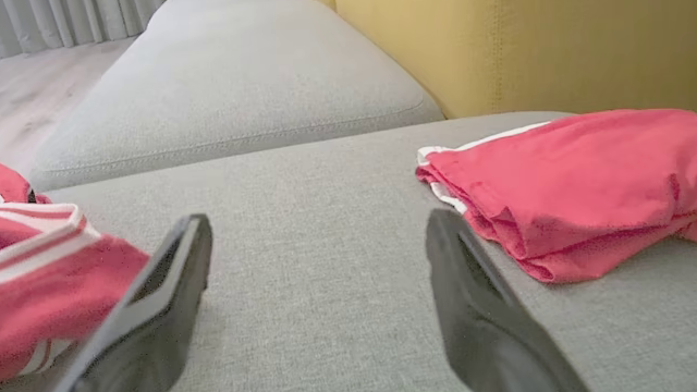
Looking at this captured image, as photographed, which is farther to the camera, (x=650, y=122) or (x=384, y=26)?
(x=384, y=26)

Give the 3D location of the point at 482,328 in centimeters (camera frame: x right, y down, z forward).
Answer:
(2.1, 2.1, 8.6)

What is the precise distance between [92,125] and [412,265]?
554 mm

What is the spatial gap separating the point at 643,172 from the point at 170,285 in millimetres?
285

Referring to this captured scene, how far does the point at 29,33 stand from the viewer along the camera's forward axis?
330.1 centimetres

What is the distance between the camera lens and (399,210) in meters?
0.362

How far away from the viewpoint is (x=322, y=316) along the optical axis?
27.4 centimetres

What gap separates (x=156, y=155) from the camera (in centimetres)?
63.2

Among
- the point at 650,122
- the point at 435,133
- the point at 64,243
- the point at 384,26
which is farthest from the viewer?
the point at 384,26

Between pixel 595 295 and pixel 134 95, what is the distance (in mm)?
675

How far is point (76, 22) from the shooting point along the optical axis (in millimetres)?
3322

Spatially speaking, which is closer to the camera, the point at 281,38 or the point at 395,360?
the point at 395,360

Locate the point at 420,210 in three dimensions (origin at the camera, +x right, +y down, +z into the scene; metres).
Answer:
(0.048, 0.010, 0.360)

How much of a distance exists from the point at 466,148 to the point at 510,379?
34.5 centimetres

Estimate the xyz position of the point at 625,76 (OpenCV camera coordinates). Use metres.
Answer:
(0.327, -0.141, 0.651)

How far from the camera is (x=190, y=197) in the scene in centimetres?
40.6

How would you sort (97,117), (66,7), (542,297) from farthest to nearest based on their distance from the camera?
(66,7)
(97,117)
(542,297)

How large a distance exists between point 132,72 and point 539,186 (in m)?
0.767

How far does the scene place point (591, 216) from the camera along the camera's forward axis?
0.958 feet

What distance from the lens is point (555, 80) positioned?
64.1 cm

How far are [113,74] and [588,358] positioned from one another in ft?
2.986

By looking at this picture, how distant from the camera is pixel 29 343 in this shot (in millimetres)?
217

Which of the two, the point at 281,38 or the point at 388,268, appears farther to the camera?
the point at 281,38
